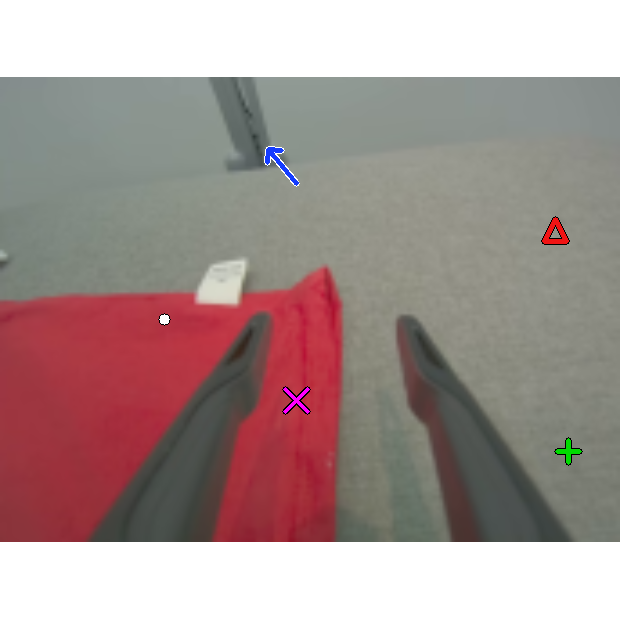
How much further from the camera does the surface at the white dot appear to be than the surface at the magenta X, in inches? approximately 1.5 inches
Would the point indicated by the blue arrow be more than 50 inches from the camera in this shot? no
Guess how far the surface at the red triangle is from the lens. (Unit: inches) approximately 7.7 inches
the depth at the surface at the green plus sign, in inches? approximately 4.8 inches
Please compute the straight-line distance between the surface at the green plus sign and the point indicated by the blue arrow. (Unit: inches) approximately 22.9 inches
